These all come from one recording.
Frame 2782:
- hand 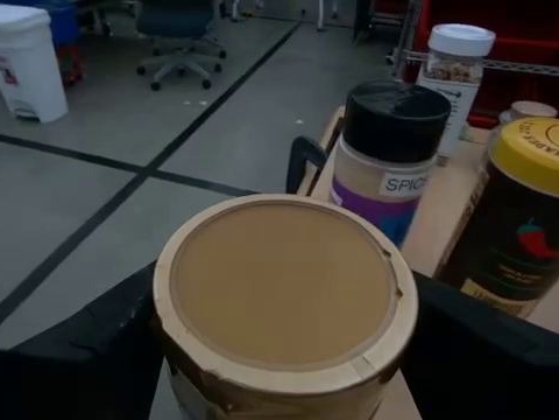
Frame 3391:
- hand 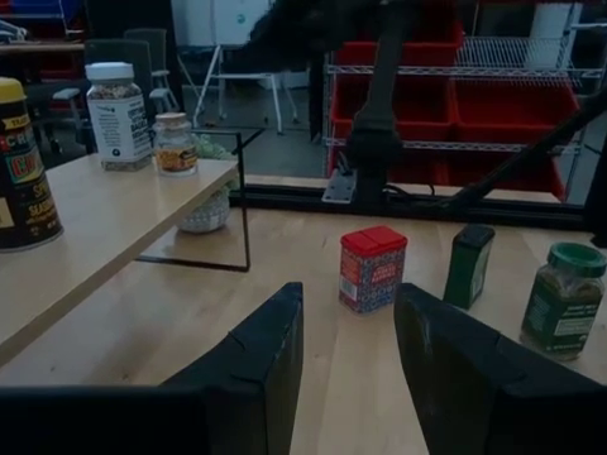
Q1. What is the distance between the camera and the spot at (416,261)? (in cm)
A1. 56.0

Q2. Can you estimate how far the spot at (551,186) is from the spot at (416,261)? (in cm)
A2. 166.9

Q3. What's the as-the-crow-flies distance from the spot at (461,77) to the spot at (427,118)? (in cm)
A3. 23.7

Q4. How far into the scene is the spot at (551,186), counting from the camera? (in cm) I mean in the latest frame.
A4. 187.1

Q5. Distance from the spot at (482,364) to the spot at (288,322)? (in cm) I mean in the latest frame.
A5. 3.6

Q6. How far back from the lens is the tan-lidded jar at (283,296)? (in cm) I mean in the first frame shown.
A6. 8.6

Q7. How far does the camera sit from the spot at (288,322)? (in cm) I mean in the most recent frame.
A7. 8.1

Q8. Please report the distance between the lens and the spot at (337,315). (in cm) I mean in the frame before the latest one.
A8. 8.2

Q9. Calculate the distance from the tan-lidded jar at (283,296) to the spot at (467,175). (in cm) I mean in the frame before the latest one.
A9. 29.9

